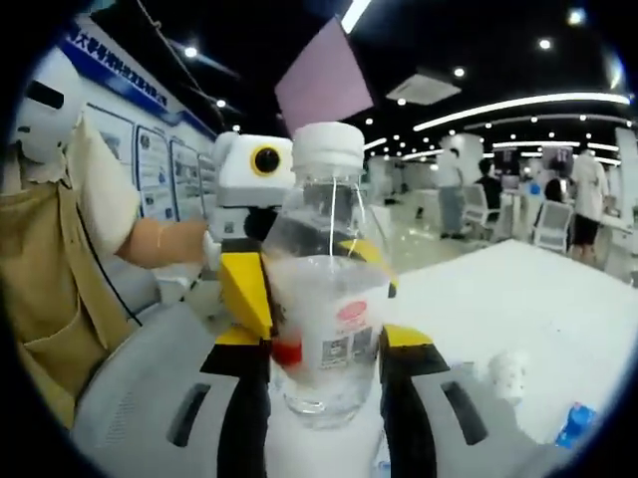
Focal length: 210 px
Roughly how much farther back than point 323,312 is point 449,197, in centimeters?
About 304 cm

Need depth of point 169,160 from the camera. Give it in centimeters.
About 191 cm

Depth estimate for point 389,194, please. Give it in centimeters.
About 513 cm

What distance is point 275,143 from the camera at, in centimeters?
About 17 cm

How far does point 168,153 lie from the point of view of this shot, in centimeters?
About 187 cm

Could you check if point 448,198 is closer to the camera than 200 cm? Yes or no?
No

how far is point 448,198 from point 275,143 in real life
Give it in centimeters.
About 372 cm

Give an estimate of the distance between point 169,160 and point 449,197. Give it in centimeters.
About 413 cm

